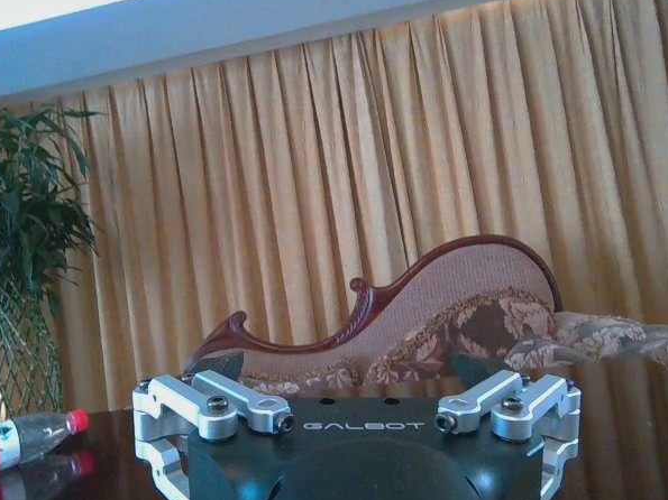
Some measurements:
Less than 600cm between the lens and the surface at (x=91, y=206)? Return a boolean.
true
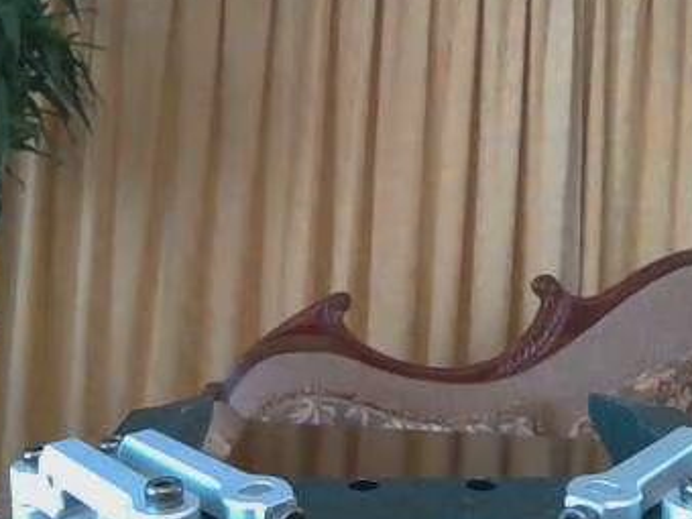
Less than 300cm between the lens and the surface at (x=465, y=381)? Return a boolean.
true
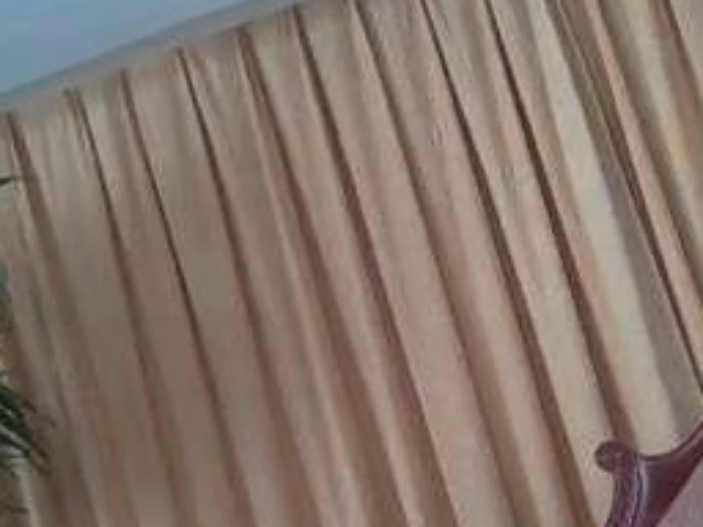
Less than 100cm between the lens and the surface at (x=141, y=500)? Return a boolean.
false
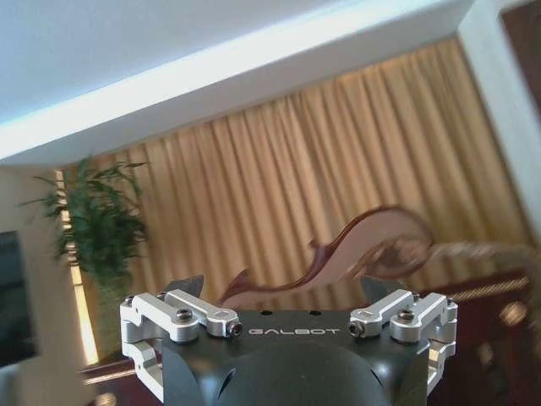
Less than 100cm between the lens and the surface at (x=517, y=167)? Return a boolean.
false
